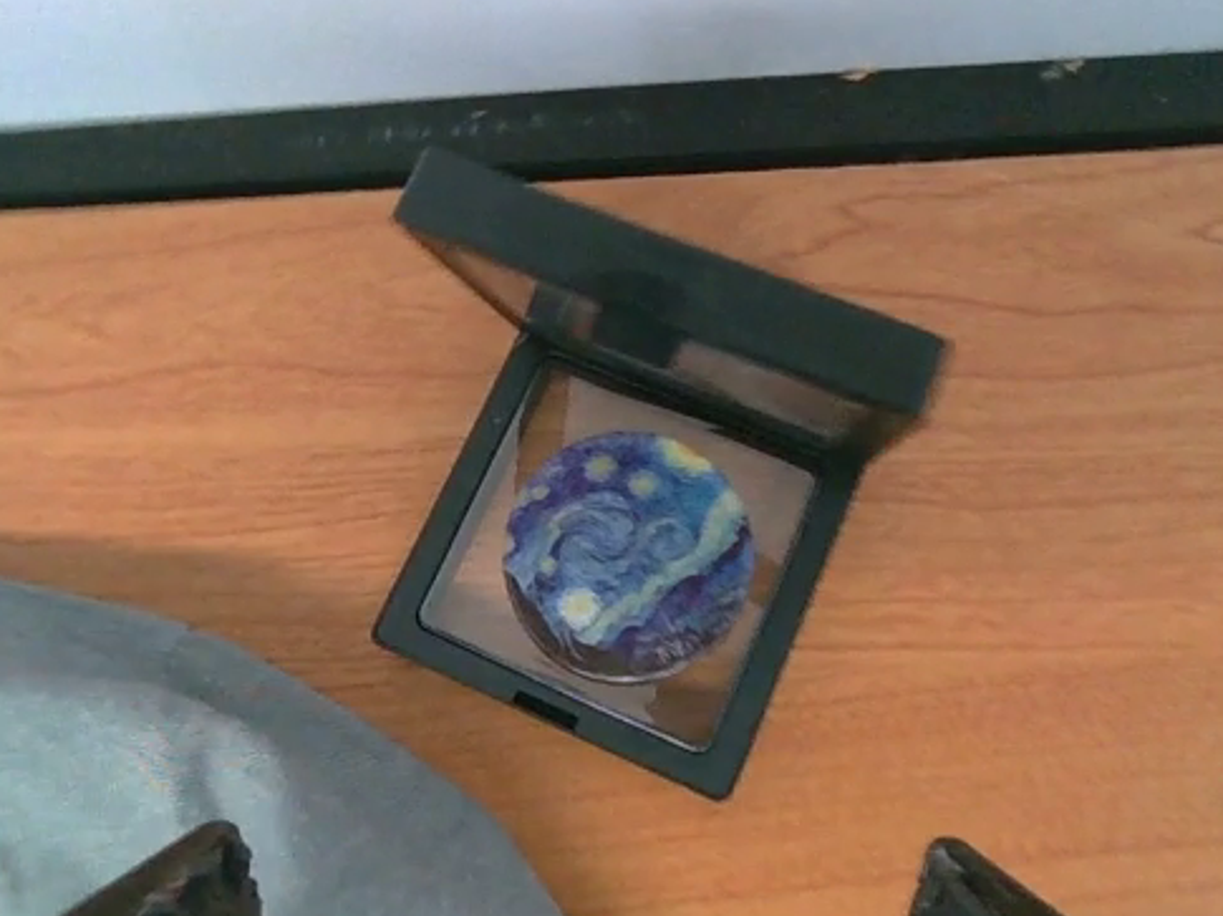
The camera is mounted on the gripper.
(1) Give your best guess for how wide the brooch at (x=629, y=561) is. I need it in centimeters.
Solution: 4 centimeters
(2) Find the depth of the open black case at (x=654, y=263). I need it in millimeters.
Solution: 115 millimeters
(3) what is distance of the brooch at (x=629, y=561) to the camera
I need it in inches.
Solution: 7 inches
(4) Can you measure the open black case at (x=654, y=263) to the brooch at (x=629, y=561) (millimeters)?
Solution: 67 millimeters
